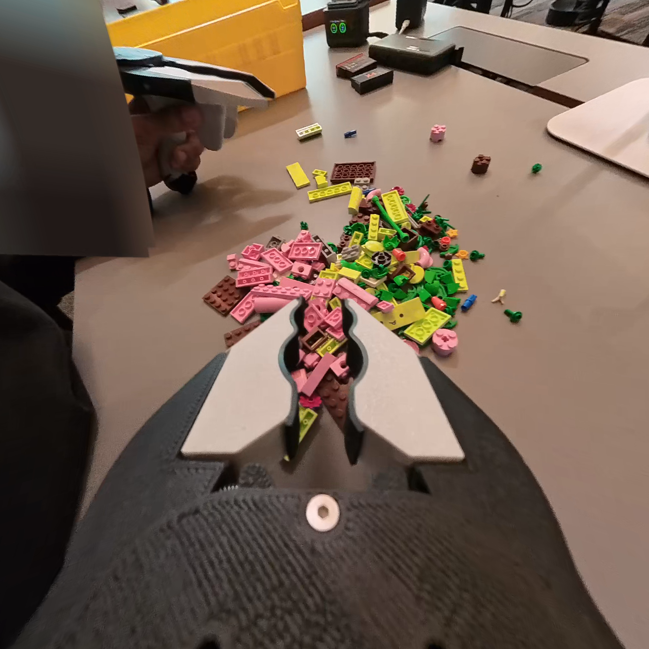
1. Which is nearer to the camera, would you say: point (517, 4) or point (640, 430)?
Point (640, 430) is closer to the camera.
2. Which would the camera see as farther away: point (399, 124) or point (332, 489)?
That's point (399, 124).
3. Quick one: depth of point (315, 154)? (in inches)
It's 13.6 inches away.
4. At what distance from the camera does point (609, 87) appear? (in inches)
It's about 12.7 inches away.
5. what's the real distance point (226, 121) to point (609, 87)
(in inches)
17.7 inches or so.
6. How much distance lies between point (517, 4) and point (332, 489), point to point? (in inches)
Around 150.0 inches, point to point.
